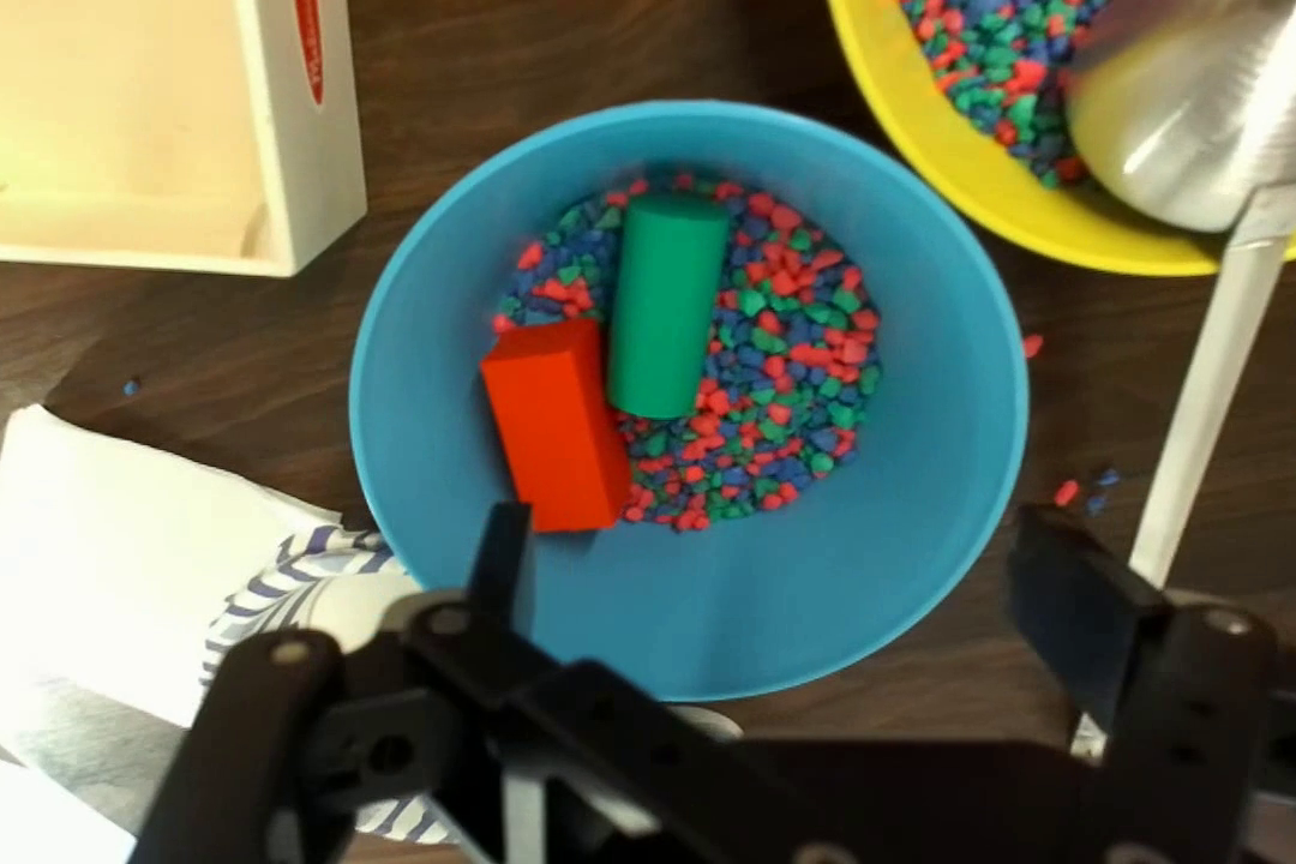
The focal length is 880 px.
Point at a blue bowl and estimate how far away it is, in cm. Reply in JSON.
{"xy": [936, 420], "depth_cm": 24.9}
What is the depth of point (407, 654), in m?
0.112
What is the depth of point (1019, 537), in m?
0.155
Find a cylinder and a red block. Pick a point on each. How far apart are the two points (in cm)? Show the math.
Cylinder: pixel (669, 305), depth ≈ 24.5 cm
Red block: pixel (562, 436), depth ≈ 26.0 cm
Difference across the image ≈ 4.7 cm
Depth difference = 26.0 - 24.5 = 1.5 cm
Total distance = √(difference across the image² + depth difference²) = √(4.7² + 1.5²) = 4.9 cm
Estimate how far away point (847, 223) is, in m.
0.241
